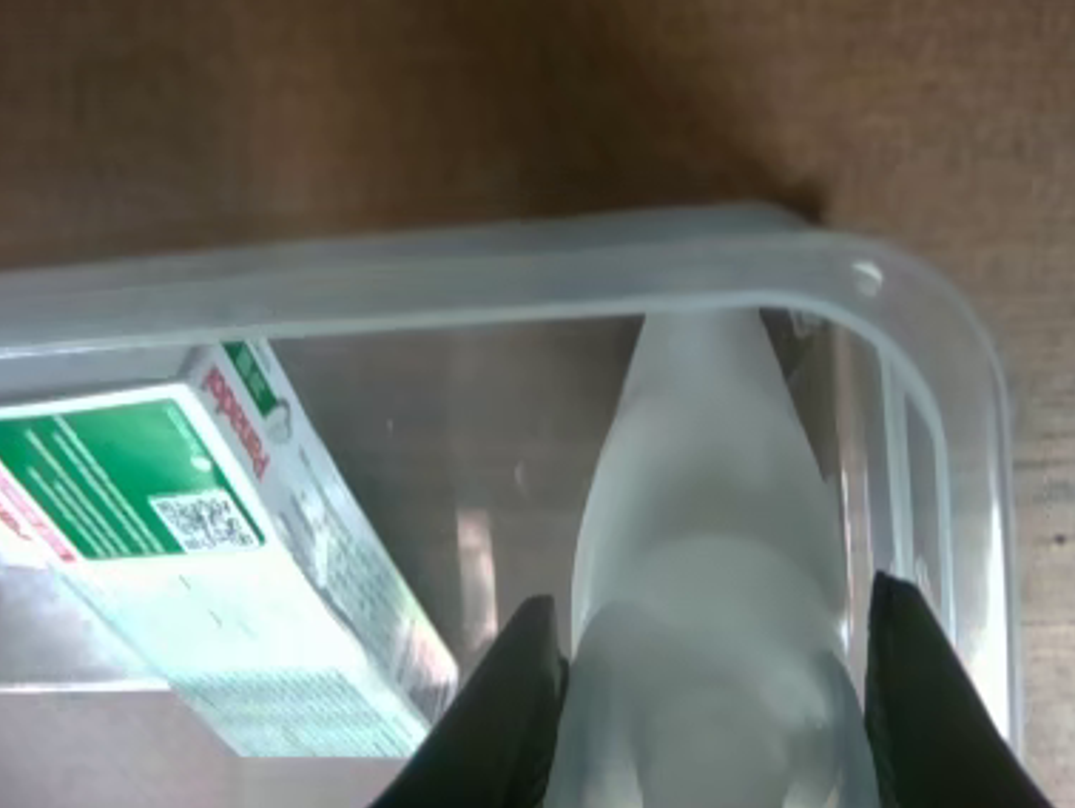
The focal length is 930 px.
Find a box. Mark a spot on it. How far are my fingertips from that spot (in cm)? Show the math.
Where the fingertips would meet: pixel (658, 648), depth ≈ 9.5 cm
Box: pixel (140, 459), depth ≈ 14.4 cm
Forward = object depth − fingertip depth = 14.4 − 9.5 = 4.9 cm
Right of the fingertips ≈ -8.1 cm
Down from the fingertips ≈ -1.1 cm
Total distance = √(forward² + right² + down²) = √(4.9² + (-8.1)² + (-1.1)²) = 9.5 cm
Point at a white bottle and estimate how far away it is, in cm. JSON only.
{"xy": [755, 644], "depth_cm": 8.3}
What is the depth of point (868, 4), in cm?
17.8
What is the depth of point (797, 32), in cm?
18.1
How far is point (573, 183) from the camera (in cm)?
19.4
